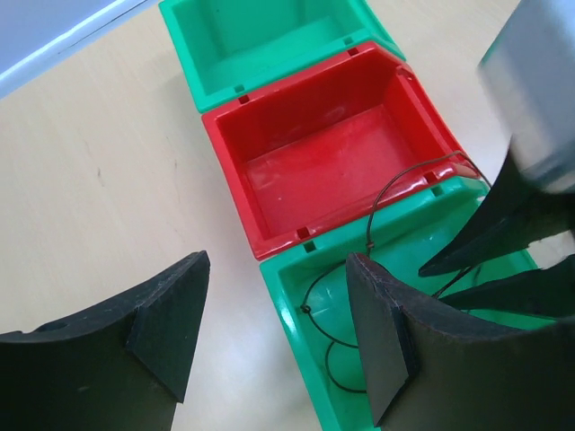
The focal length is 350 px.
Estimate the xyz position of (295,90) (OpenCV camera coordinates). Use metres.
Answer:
(0.004, -0.097, 0.260)

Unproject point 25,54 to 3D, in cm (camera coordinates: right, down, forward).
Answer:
(-31.0, -19.5, 40.9)

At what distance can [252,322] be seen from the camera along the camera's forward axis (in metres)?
0.29

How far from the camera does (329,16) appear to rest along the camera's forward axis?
0.34 meters

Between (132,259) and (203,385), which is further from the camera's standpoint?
(132,259)

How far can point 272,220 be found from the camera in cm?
30.4

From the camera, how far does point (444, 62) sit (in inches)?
13.20

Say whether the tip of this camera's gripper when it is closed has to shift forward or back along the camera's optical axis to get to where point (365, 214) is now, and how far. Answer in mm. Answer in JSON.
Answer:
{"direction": "forward", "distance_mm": 72}

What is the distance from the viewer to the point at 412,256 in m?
0.28

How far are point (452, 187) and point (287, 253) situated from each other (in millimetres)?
113

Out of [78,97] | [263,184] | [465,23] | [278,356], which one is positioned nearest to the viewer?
[278,356]

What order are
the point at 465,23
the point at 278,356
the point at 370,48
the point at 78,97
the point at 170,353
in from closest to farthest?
the point at 170,353
the point at 370,48
the point at 278,356
the point at 465,23
the point at 78,97

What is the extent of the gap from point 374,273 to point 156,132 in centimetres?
30.8

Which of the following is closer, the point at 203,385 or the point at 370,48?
the point at 370,48

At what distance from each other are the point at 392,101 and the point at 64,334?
0.980ft

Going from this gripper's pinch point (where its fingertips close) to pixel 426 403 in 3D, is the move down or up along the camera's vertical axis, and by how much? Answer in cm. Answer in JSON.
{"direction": "down", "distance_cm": 2.0}

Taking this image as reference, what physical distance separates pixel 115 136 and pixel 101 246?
11.5 cm

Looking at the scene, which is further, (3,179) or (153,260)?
(3,179)

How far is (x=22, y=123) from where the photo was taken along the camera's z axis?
37.9 cm

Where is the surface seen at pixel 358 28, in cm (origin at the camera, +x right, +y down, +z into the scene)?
(6.2, -17.5, 31.7)

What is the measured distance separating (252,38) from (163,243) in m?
0.21

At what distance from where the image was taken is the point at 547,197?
0.459 ft

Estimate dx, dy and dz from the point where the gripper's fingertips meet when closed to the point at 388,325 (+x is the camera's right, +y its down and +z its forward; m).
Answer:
(0.031, 0.010, -0.061)

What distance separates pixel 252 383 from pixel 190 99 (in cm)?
27.6

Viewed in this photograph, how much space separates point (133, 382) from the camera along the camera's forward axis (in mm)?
81

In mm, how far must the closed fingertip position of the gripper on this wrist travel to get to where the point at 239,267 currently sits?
161

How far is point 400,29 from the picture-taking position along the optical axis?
1.155 feet
